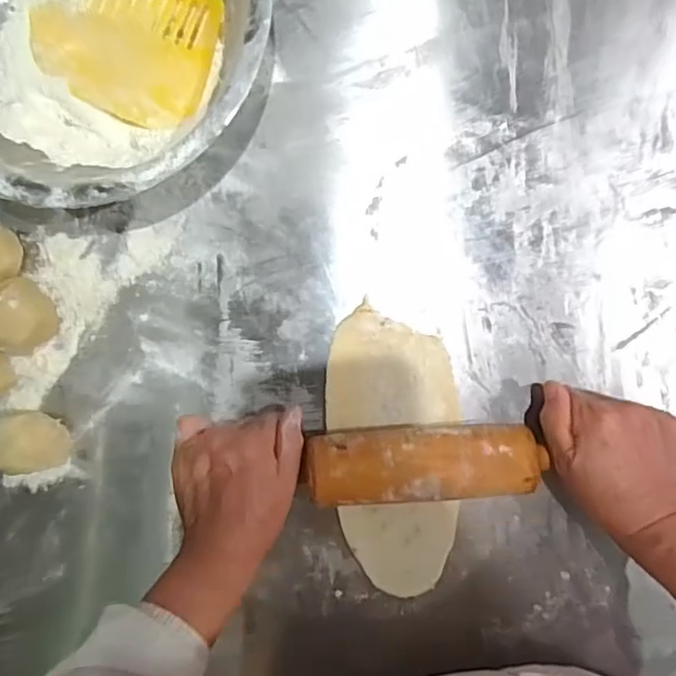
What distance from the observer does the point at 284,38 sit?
1.531 ft

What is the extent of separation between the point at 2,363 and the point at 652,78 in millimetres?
569

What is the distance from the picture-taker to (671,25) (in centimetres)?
47.2

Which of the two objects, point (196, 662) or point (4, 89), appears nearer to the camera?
point (196, 662)

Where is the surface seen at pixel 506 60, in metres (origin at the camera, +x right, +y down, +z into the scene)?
(0.134, -0.222, 0.466)

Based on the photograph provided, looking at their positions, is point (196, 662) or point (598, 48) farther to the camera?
point (598, 48)

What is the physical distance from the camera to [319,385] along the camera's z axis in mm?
478

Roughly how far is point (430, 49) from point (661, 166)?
0.685ft

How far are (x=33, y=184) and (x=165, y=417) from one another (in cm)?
20.2

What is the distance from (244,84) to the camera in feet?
1.27

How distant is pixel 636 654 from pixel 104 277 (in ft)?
1.77

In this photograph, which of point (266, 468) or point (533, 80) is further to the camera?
point (533, 80)

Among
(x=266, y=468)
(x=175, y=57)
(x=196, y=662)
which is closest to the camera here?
(x=196, y=662)

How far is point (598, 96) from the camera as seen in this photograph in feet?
1.55

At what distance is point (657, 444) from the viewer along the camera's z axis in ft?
1.36

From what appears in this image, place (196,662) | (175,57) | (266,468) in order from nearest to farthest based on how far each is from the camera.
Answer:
(196,662) < (266,468) < (175,57)

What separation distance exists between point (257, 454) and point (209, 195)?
8.43 inches

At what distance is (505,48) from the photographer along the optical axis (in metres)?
0.47

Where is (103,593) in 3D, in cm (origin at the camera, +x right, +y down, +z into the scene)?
(-19.5, 21.3, 47.8)

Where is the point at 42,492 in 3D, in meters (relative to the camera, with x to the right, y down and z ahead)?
(-0.252, 0.132, 0.488)

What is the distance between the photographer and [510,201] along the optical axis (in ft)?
1.55

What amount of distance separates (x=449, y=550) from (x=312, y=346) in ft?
0.67

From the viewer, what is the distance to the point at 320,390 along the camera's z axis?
477 mm
